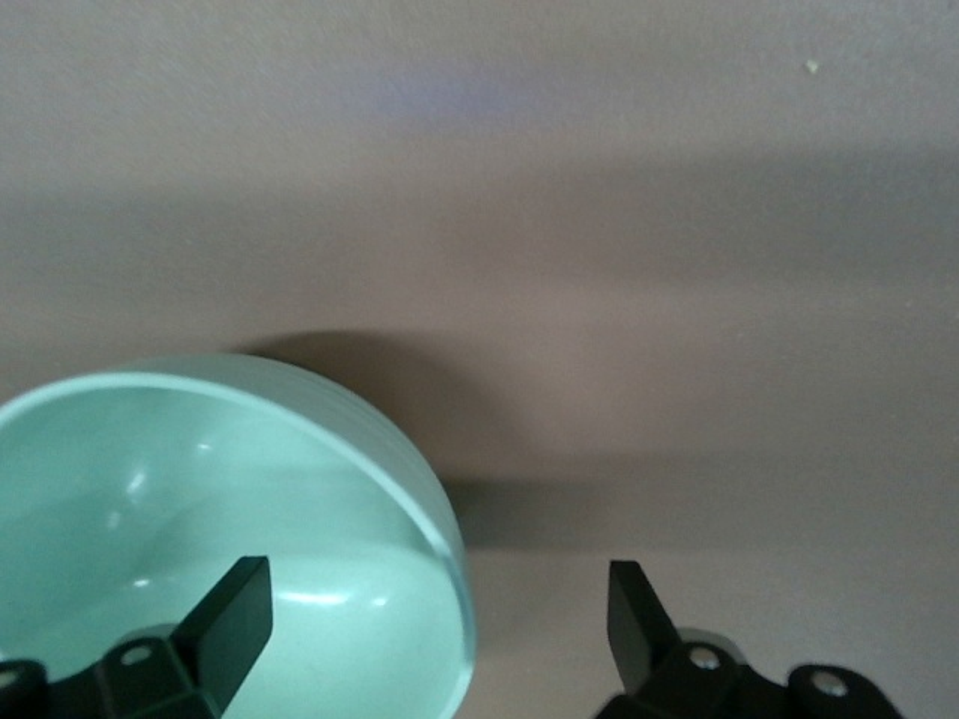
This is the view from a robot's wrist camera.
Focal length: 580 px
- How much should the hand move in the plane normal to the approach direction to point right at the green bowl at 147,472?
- 9.3 centimetres left; 2.3 centimetres up
